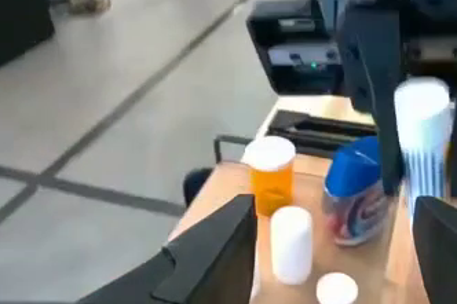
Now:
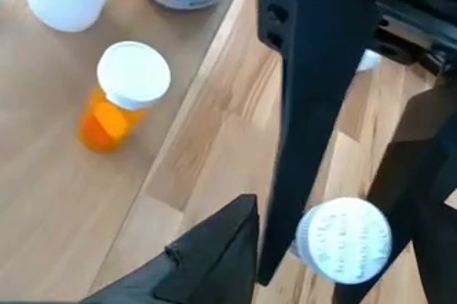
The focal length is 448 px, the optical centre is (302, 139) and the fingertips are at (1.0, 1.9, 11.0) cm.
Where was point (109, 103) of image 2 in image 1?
out of view
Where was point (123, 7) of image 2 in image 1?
[324, 256]
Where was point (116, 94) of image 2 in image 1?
out of view
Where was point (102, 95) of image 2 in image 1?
out of view
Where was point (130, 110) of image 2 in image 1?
out of view
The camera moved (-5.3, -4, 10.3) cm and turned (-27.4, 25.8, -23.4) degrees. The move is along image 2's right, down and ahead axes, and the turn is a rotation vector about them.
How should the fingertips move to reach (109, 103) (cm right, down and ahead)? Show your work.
In image 1: out of view, so can't triangulate
Depth ≈ 18.5 cm
Right of the camera = (x - centre x) × depth / focal length = (109 - 302) × 18.5 / 448 = -8.0 cm
Down from the camera = (y - centre y) × depth / focal length = (103 - 139) × 18.5 / 448 = -1.5 cm
Offset = (right, down, depth) - fingertips = (-8.0, -1.5, 18.5) - (1.0, 1.9, 11.0) = (-9.0, -3.4, 7.5) cm
Is that point where the fingertips would close? no
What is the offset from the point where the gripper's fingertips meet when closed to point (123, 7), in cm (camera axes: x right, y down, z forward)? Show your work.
In image 1: (324, 256)
Lens distortion: small, but the parallax is too slight for a reliable depth
Depth ≈ 25.2 cm
Right of the camera ≈ -10.2 cm
Down from the camera ≈ -7.5 cm
Offset = (right, down, depth) - fingertips = (-10.2, -7.5, 25.2) - (1.0, 1.9, 11.0) = (-11.2, -9.4, 14.2) cm
Is that point where the fingertips would close? no
